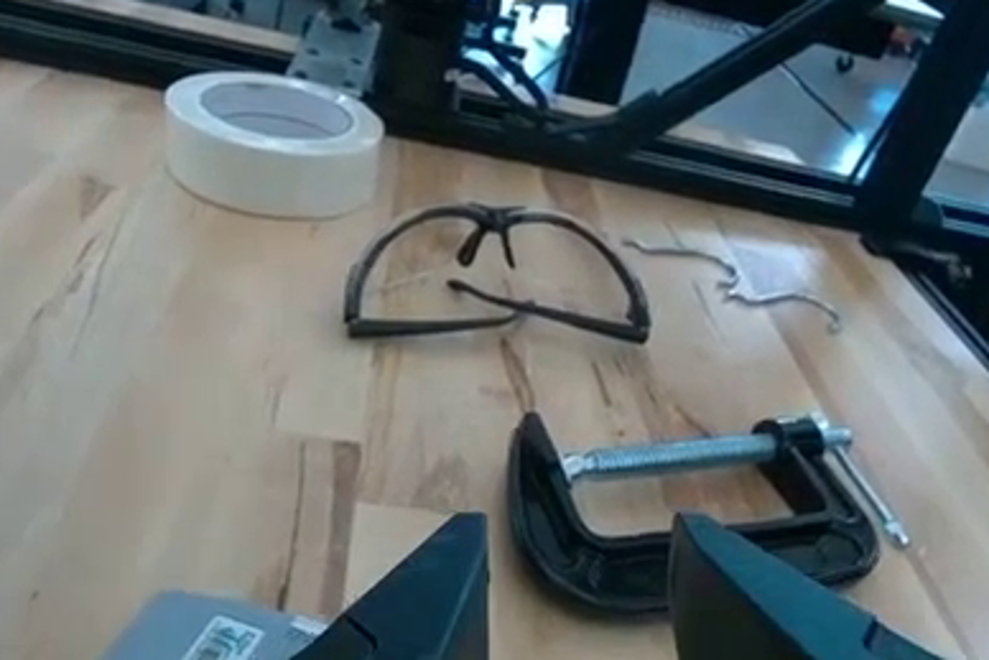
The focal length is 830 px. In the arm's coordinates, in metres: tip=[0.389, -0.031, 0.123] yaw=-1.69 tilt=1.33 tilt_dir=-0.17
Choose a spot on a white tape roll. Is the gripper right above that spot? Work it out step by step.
White tape roll: at (299, 149)
Where the gripper would land: below the image
Offset right in the image ≈ -0.113 m
Offset up in the image ≈ 0.342 m
Image right, in the arm's axes = (cos(yaw), sin(yaw)) = (cos(-1.69), sin(-1.69)) = (-0.119, -0.993)
Image up, in the arm's axes = (-sin(yaw), cos(yaw)) = (0.993, -0.119)
Move = offset right * image right + offset up * image up = -0.113 * (-0.119, -0.993) + 0.342 * (0.993, -0.119) = (0.353, 0.072) m
Target = tip + move = (0.389, -0.031) + (0.353, 0.072) = (0.742, 0.041) m
Length of the move = sqrt(0.353^2 + 0.072^2) = 0.360 m
Lined up (within 0.02 m)? 0.360 >= 0.02, so no
